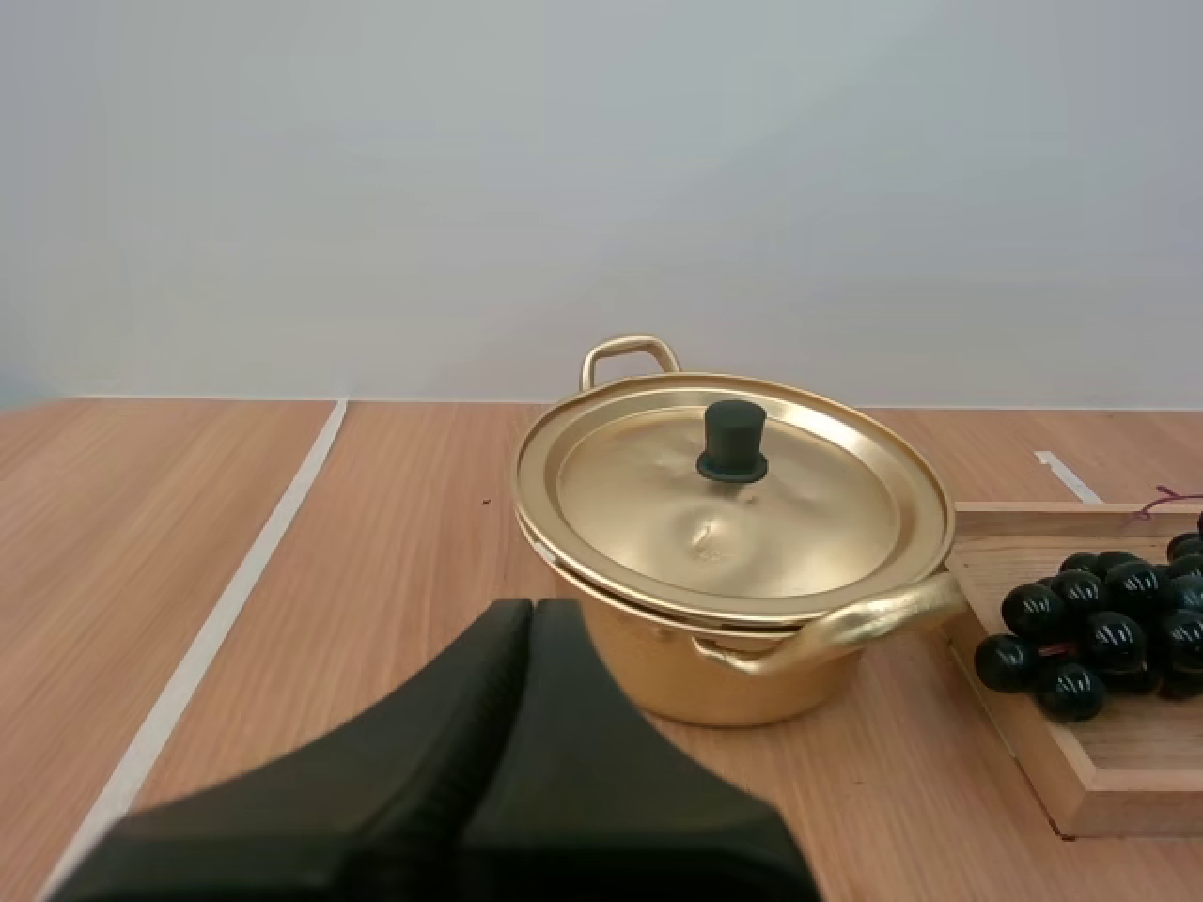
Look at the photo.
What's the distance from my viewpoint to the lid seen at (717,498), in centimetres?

27 cm

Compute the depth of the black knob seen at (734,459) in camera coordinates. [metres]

0.28 m

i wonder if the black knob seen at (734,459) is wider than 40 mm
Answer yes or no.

no

